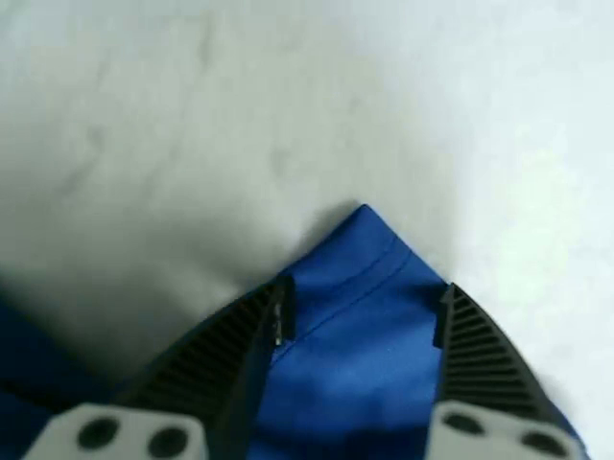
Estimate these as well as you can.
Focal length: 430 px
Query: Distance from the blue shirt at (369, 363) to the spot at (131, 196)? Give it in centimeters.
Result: 9.1cm
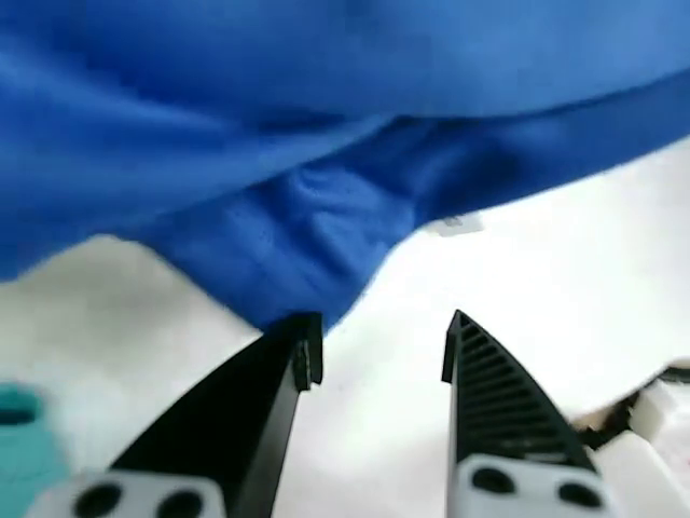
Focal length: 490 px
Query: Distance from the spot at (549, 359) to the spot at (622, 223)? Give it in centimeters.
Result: 6.0cm
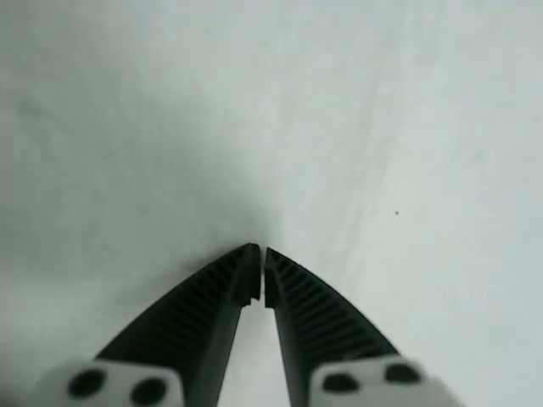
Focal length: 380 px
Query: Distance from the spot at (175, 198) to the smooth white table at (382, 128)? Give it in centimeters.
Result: 6.8cm
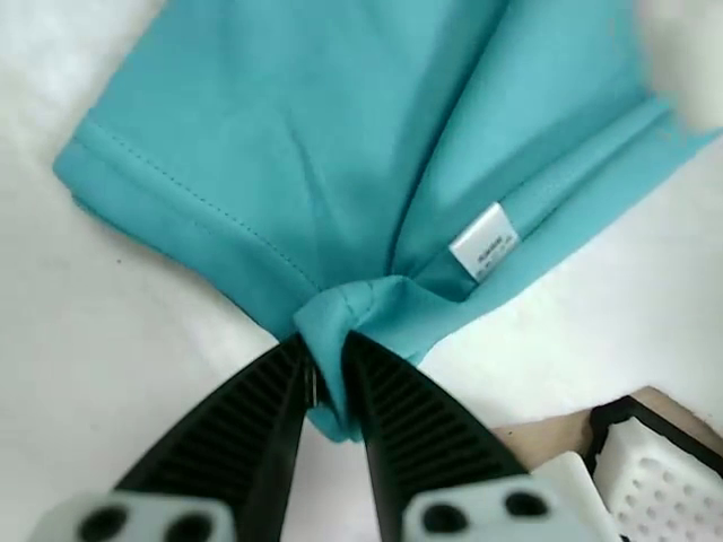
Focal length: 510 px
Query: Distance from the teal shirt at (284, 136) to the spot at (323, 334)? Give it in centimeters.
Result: 6.0cm
